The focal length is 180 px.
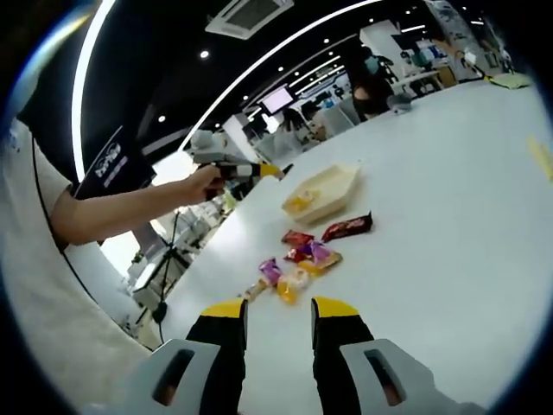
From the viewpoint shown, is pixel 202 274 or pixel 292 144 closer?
pixel 202 274

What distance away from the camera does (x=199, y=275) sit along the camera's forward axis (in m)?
0.550

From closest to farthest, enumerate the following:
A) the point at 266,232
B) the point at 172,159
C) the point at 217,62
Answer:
the point at 266,232 → the point at 217,62 → the point at 172,159

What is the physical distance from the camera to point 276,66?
3.952 m

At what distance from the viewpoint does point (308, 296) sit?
23.2cm

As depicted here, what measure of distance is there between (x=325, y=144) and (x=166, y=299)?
107.8 centimetres

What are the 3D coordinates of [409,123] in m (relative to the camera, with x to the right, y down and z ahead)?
(0.462, -0.324, 0.472)

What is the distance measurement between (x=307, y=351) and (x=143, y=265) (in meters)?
2.861

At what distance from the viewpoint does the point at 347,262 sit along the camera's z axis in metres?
0.238

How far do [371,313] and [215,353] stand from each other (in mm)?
167

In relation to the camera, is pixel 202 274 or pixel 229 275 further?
pixel 202 274

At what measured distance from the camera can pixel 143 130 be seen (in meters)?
2.709

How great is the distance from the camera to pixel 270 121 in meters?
3.621

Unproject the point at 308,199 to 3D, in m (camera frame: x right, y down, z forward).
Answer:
(0.074, -0.037, 0.460)

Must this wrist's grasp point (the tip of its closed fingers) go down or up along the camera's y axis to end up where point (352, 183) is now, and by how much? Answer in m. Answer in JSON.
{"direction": "up", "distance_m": 0.116}

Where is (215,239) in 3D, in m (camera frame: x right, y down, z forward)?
(-0.285, 0.115, 0.776)

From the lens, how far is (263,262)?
34.8 centimetres

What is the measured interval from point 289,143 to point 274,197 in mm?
1412

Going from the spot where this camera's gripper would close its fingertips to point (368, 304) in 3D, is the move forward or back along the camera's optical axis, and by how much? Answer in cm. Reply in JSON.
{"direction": "forward", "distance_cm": 3.8}

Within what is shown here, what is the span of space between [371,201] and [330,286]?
0.182m

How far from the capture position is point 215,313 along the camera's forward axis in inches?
3.31

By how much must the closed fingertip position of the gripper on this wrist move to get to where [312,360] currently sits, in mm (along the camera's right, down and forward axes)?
(24, 101, 19)

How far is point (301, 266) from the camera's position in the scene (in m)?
0.284

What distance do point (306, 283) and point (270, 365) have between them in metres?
0.128

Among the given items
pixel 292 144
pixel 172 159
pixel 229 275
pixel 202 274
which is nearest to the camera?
pixel 229 275

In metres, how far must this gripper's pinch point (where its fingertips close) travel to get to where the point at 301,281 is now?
0.127

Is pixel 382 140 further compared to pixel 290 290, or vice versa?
pixel 382 140
